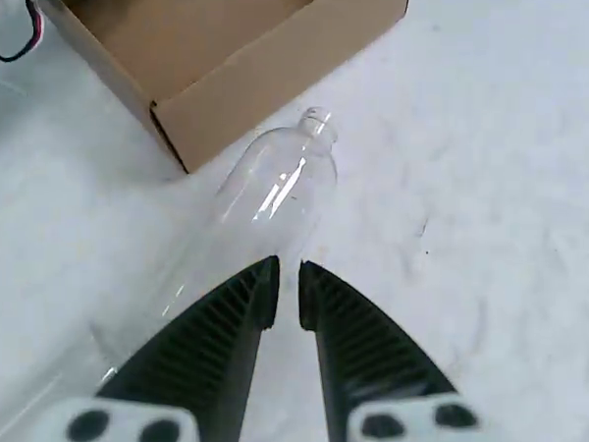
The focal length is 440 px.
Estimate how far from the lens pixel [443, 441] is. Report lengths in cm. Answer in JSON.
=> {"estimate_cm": 7.2}
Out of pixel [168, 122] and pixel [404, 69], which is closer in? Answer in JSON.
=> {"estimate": "pixel [168, 122]"}
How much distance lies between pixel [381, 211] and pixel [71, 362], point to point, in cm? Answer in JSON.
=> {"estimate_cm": 14.9}
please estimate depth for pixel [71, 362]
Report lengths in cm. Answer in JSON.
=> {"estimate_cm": 18.8}
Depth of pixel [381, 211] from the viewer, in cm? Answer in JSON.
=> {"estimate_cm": 20.5}
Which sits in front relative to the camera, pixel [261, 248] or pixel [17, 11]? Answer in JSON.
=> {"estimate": "pixel [261, 248]"}
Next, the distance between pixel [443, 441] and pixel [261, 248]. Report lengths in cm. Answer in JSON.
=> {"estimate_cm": 13.9}
